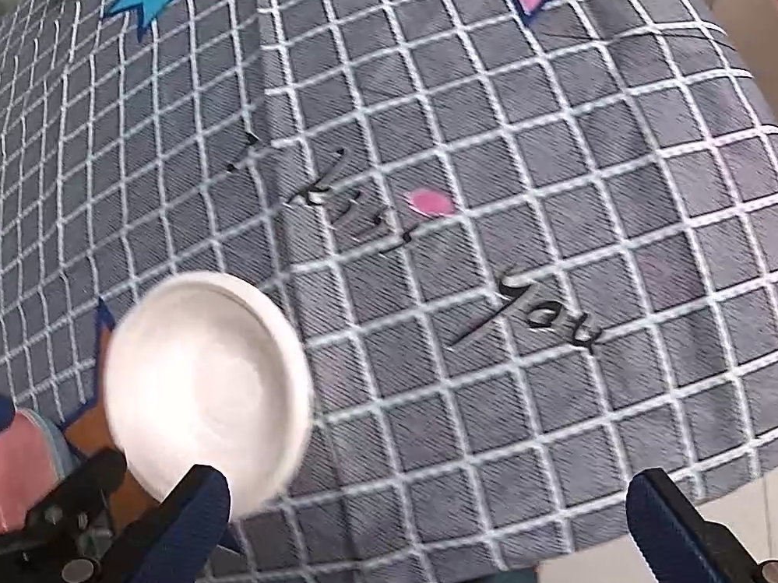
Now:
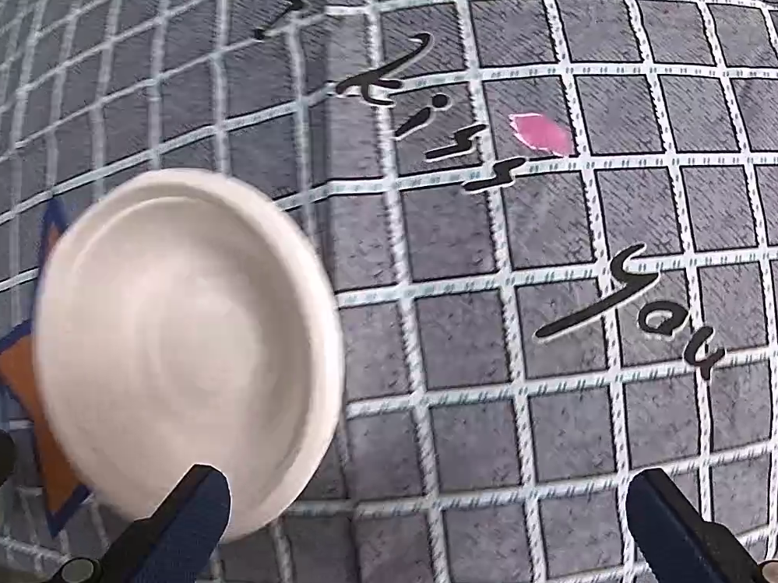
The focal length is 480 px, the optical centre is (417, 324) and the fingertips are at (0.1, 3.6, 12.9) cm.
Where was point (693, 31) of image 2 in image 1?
[539, 88]
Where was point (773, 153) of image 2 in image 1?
[619, 165]
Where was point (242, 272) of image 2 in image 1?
[243, 337]
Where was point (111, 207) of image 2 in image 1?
[148, 305]
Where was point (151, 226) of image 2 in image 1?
[178, 315]
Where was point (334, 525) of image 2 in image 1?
[332, 509]
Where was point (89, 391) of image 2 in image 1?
[150, 439]
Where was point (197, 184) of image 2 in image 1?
[204, 280]
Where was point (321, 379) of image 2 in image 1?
[302, 399]
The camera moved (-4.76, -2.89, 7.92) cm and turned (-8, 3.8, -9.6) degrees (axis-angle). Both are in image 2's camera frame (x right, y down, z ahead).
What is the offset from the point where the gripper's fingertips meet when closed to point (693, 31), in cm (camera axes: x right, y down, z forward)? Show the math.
Same point in image 1: (539, 88)
Lens distortion: too large to triangulate
Depth by eye ≈ 17.0 cm
Right of the camera ≈ 13.2 cm
Down from the camera ≈ -14.1 cm
From the fingertips = (right, down, depth) - fingertips = (13.2, -14.1, 17.0) - (0.1, 3.6, 12.9) = (13.1, -17.7, 4.1) cm
Would closing now pinch that exact spot? no
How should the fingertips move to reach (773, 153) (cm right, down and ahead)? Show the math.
Same point in image 1: (619, 165)
Lens distortion: too large to triangulate
Depth by eye ≈ 16.9 cm
Right of the camera ≈ 16.8 cm
Down from the camera ≈ -8.1 cm
From the fingertips = (right, down, depth) - fingertips = (16.8, -8.1, 16.9) - (0.1, 3.6, 12.9) = (16.7, -11.7, 4.0) cm
Would closing now pinch that exact spot? no
